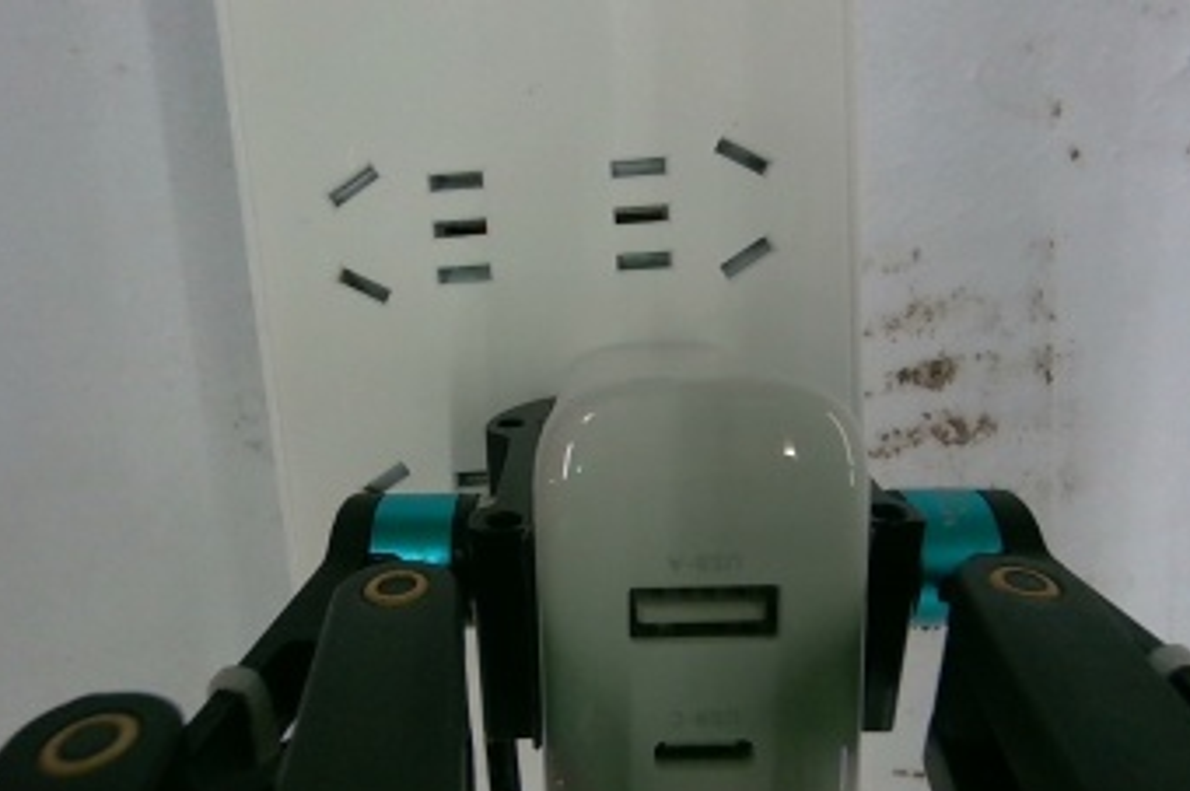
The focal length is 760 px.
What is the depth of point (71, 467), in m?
0.141
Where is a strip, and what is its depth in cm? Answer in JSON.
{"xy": [544, 106], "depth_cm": 10.3}
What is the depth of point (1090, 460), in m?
0.138
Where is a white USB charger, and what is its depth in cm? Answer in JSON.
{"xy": [701, 579], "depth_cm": 7.2}
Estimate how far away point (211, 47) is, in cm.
12.9
